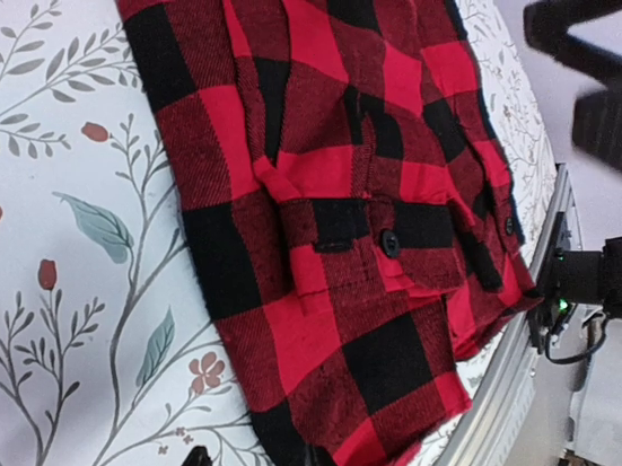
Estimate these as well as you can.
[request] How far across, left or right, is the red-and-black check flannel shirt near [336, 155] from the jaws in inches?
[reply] 1.2 right
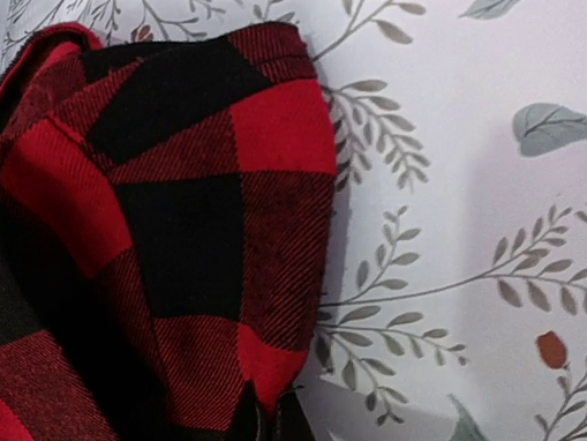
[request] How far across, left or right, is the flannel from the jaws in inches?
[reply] 1.5 left
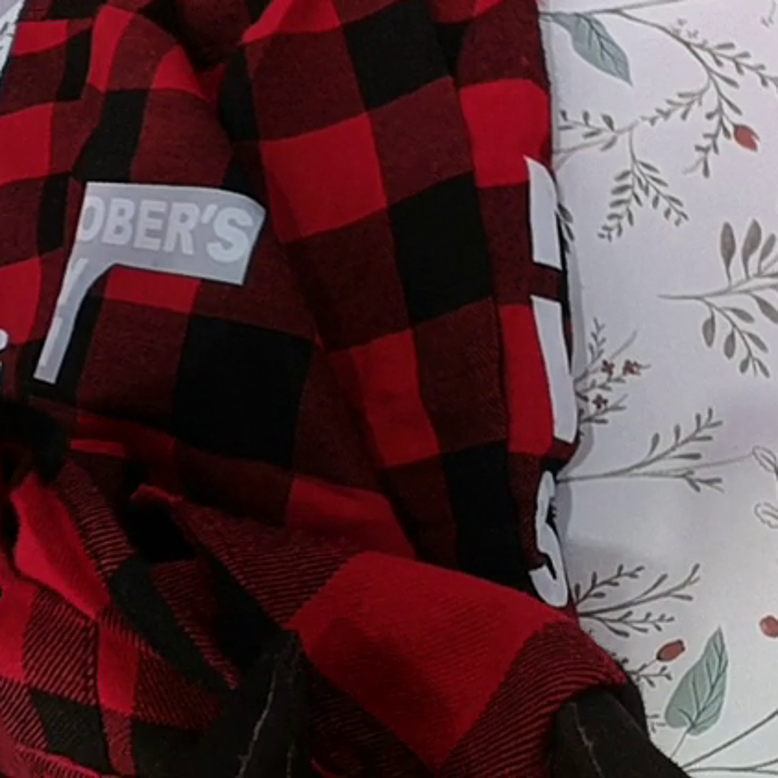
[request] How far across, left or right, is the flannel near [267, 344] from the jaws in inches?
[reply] 1.5 left
